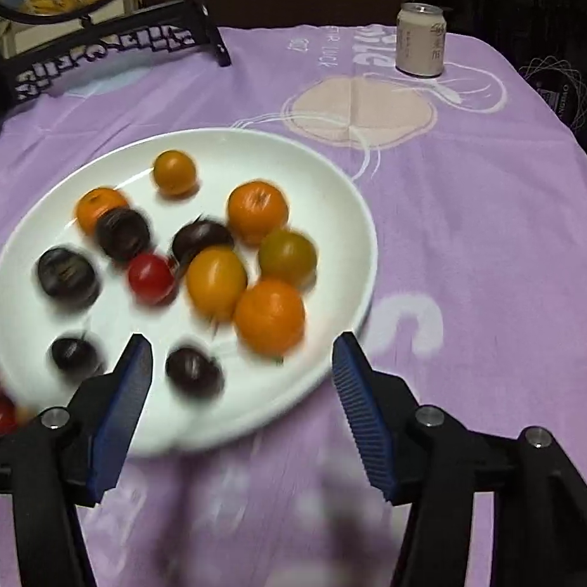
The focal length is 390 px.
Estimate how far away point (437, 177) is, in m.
0.29
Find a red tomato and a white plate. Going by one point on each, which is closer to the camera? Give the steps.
Red tomato: pixel (149, 273), depth ≈ 22.2 cm
White plate: pixel (329, 210), depth ≈ 25.6 cm
Depths: 22.2 < 25.6
Answer: red tomato
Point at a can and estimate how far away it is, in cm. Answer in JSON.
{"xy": [421, 21], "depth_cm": 38.2}
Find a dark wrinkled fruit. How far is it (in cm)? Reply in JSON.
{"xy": [195, 373], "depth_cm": 18.2}
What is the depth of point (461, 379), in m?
0.18
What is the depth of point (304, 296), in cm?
22.9
